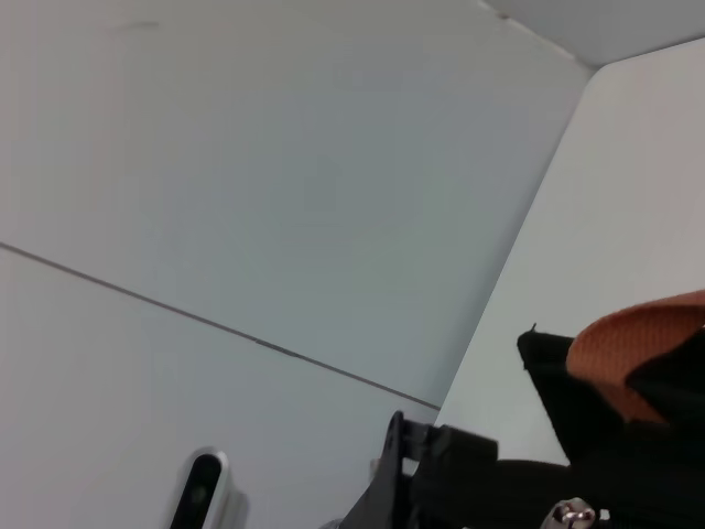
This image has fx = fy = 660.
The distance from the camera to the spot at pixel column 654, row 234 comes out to 0.54m.
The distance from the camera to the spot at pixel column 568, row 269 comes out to 0.63m.
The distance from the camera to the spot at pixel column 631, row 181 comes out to 0.60m.
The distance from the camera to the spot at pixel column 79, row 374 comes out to 0.65m.
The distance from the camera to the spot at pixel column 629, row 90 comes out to 0.66m.
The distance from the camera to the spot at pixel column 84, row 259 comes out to 0.64m.
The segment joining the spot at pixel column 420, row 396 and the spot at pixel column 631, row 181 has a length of 0.32m.
